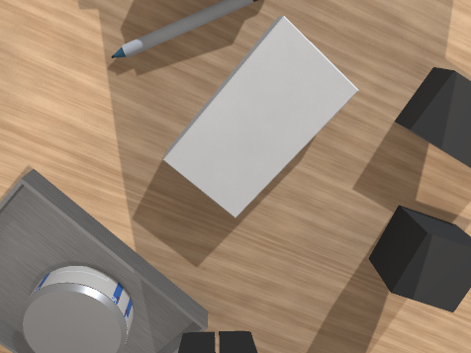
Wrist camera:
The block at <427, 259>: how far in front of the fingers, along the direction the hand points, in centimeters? 17.6 cm
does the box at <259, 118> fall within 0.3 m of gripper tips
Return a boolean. true
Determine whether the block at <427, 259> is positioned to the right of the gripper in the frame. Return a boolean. true
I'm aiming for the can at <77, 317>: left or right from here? left
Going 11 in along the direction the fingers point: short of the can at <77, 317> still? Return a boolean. false
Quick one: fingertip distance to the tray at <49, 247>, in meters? 0.282 m
